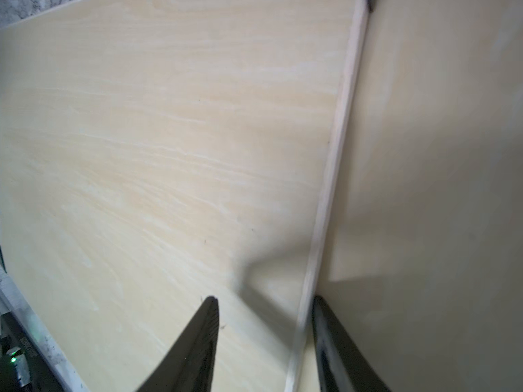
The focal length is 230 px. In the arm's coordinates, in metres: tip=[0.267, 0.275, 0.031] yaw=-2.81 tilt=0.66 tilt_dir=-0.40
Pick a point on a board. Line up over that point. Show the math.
Board: pixel (168, 93)
Going straight down, the gripper lands at: (279, 298)
Error right in the picture ~ -0.065 m
Error up in the picture ~ 0.096 m
Picture right, in the arm's axes = (cos(yaw), sin(yaw)) = (cos(-2.81), sin(-2.81)) = (-0.946, -0.326)
Picture up, in the arm's axes = (-sin(yaw), cos(yaw)) = (0.326, -0.946)
Move = error right * picture right + error up * picture up = -0.065 * (-0.946, -0.326) + 0.096 * (0.326, -0.946) = (0.093, -0.070) m
New position = tip + move = (0.267, 0.275) + (0.093, -0.070) = (0.360, 0.205) m
Length of the move = sqrt(0.093**2 + (-0.070)**2) = 0.116 m
Lined up before the move (within 0.02 m)? 0.116 >= 0.02, so no
